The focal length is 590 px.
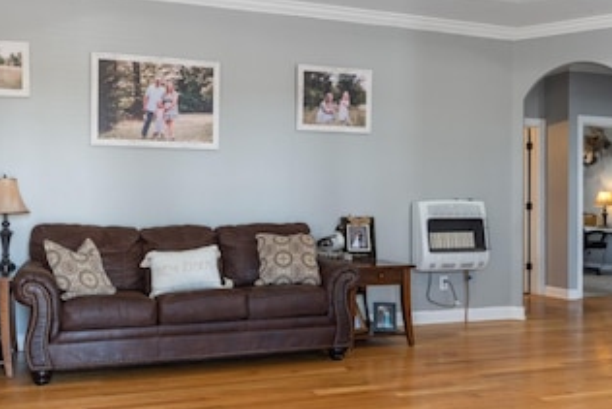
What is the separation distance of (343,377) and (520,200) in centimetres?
299

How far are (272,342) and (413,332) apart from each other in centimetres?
144

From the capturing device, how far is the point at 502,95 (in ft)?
19.4

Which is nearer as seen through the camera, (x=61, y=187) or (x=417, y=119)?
(x=61, y=187)

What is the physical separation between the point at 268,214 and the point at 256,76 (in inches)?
44.1

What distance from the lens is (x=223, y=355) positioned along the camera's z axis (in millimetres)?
3749

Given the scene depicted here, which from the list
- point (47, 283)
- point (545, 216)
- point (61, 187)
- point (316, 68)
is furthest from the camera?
point (545, 216)

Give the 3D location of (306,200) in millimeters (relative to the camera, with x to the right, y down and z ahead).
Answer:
(-20, -30, 5039)

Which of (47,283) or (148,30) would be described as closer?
(47,283)

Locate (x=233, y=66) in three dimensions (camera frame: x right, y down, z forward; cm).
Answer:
(-60, -110, 476)

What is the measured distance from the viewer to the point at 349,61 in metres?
5.24

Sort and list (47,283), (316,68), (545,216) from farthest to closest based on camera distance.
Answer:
(545,216)
(316,68)
(47,283)

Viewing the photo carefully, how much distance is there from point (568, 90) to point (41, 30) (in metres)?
5.83

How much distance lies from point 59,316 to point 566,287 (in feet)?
19.8

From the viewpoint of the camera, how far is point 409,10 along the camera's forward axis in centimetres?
523

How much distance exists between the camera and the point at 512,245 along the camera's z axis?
5.90 meters

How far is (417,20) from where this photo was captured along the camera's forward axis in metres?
5.45

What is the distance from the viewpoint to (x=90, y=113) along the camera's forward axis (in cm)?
424

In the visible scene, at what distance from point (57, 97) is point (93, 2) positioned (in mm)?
763

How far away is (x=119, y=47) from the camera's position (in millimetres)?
4341

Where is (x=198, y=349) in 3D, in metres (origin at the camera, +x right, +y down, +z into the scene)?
(-0.69, 0.92, 3.68)

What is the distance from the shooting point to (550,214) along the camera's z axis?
25.1ft

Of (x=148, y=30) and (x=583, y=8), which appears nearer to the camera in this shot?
(x=148, y=30)
